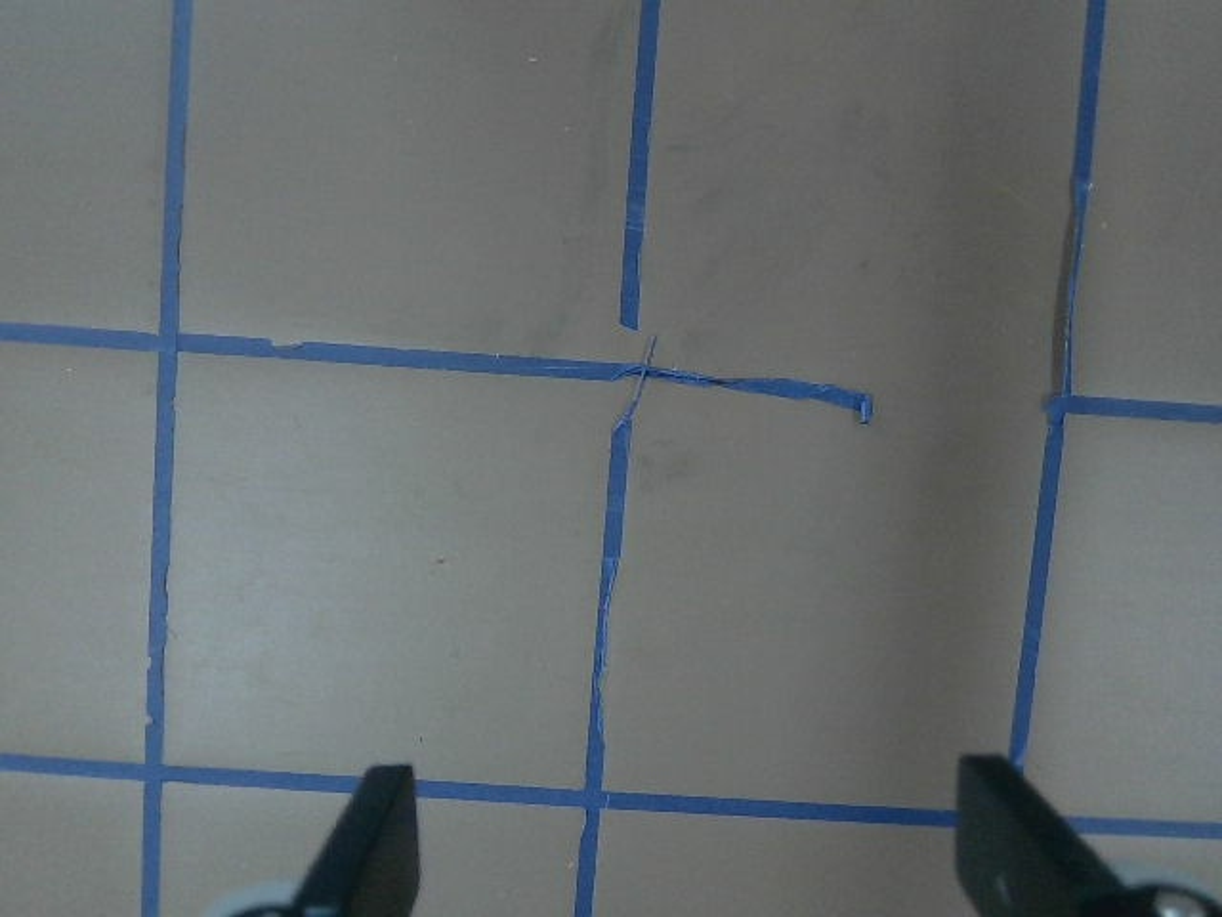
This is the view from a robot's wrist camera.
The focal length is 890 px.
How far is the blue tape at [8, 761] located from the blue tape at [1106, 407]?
Measured in 3D, the distance from the blue tape at [8, 761] to the blue tape at [1106, 407] is 25.1in.
